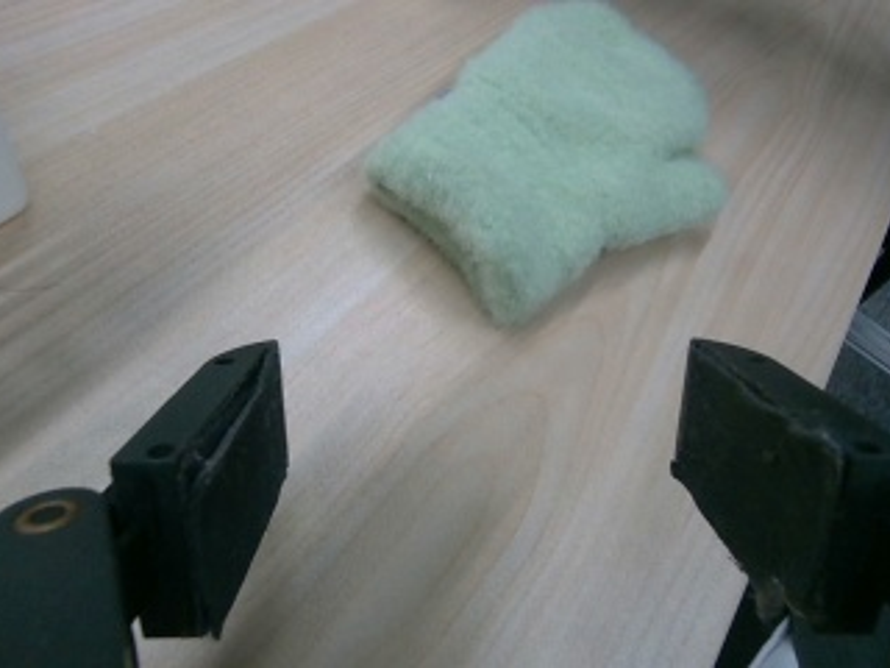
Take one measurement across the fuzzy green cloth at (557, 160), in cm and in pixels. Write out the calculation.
Real span ~ 6.7 cm
Endpoints: (467, 63), (634, 242)
Apparent span = sqrt((634 - 467)**2 + (242 - 63)**2) = 245 px
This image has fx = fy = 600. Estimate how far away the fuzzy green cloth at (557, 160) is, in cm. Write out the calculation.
Distance from the camera = focal length * real span / apparent span = 600 * 6.7 / 245 = 16.4 cm
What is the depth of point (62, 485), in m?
0.11
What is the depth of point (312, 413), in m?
0.13
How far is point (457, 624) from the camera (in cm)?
11.3
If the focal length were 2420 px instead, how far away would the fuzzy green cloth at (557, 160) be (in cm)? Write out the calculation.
Distance from the camera = focal length * real span / apparent span = 2420 * 6.7 / 245 = 66.2 cm
